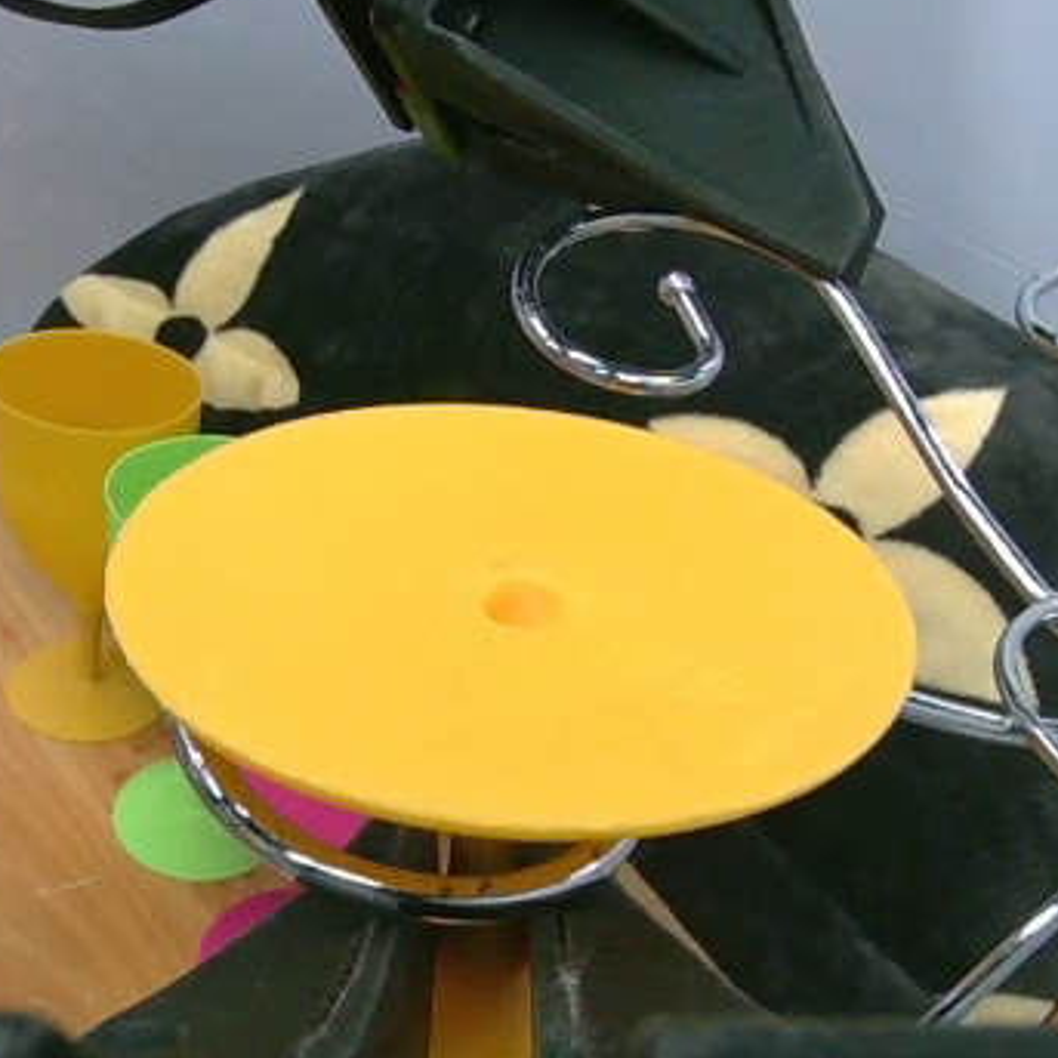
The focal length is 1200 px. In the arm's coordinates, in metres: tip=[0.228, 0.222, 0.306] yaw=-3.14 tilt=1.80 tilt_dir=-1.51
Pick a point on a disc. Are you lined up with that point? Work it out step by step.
Disc: pixel (445, 618)
Spot straight below the gripper: (484, 816)
Error right in the picture ~ -0.012 m
Error up in the picture ~ -0.018 m, ignoring height (the point only appears above the landing spot because of the viewpoint)
Picture right, in the arm's axes = (cos(yaw), sin(yaw)) = (cos(-3.14), sin(-3.14)) = (-1.000, -0.002)
Picture up, in the arm's axes = (-sin(yaw), cos(yaw)) = (0.002, -1.000)
Move = error right * picture right + error up * picture up = -0.012 * (-1.000, -0.002) + (-0.018) * (0.002, -1.000) = (0.012, 0.018) m
Goal = tip + move = (0.228, 0.222) + (0.012, 0.018) = (0.240, 0.240) m
Distance to move = sqrt(0.012**2 + 0.018**2) = 0.022 m
Lined up (within 0.02 m)? 0.022 >= 0.02, so no
